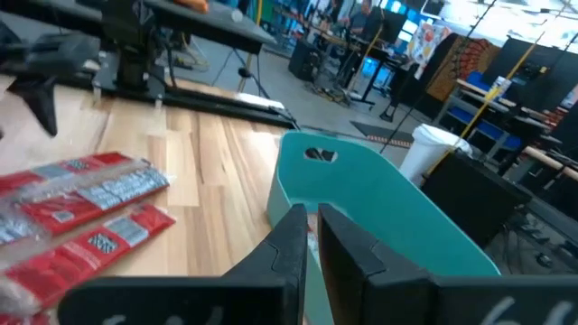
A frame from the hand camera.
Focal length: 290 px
What's the z-distance of the basket at [379, 199] from the camera?
=> The camera is 45 centimeters from the basket at [379, 199].
How much distance separates the camera from the spot at pixel [423, 196]?
=> Close to 38 centimeters.
What's the distance to the spot at pixel [570, 163] from the camera position?
=> It's roughly 195 centimeters from the lens.
Does the spot at pixel [496, 85] fall at a range of less than 340 centimeters from the camera? Yes or no?
=> yes
Which one is farther, camera-wise: the spot at pixel [461, 51] or the spot at pixel [184, 194]?
=> The spot at pixel [461, 51] is further.
Depth of the spot at pixel [320, 116] from the viewer?
=> 343 centimeters or so.
What's the z-distance of the spot at pixel [335, 110] from the camera?
=> Close to 391 centimeters.
